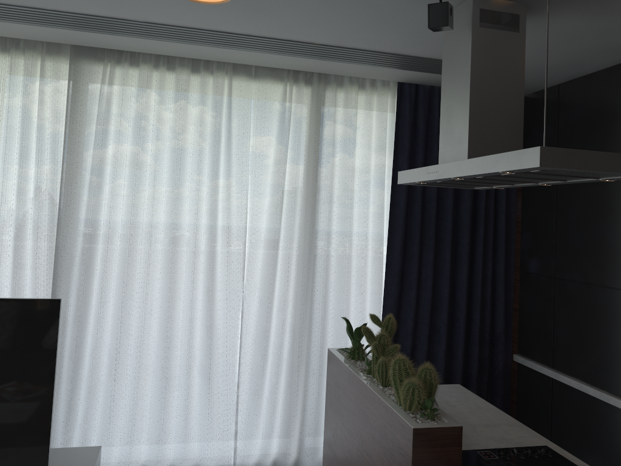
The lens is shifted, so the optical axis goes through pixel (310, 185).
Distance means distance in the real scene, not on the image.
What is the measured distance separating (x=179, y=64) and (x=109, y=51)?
1.36ft

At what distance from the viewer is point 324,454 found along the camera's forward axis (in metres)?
2.67

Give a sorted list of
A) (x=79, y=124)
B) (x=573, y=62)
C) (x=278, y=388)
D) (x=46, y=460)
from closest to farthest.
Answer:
(x=46, y=460) < (x=573, y=62) < (x=79, y=124) < (x=278, y=388)

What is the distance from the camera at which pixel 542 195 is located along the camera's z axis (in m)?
3.50

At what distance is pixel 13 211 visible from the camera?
3123mm

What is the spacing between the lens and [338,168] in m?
3.58

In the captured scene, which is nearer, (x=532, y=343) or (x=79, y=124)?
(x=79, y=124)

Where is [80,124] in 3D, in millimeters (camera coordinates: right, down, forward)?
(-1360, -362, 3175)

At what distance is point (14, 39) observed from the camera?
10.3 ft

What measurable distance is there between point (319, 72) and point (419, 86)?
71cm

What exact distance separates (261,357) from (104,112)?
1.76 meters

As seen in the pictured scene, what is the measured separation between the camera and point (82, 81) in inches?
126

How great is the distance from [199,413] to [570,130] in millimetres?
2861

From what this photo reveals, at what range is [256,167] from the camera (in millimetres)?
3411

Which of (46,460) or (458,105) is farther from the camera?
(458,105)

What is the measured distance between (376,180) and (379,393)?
5.81 ft

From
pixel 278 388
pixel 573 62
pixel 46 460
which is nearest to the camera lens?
pixel 46 460

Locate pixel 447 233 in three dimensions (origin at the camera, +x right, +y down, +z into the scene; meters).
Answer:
(0.92, 0.33, 3.61)

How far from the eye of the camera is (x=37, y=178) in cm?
311

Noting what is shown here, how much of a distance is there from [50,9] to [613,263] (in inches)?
125

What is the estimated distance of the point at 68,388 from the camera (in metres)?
3.06

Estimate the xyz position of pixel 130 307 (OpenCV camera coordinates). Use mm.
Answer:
(-1075, 730, 3202)

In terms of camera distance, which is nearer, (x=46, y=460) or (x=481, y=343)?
(x=46, y=460)
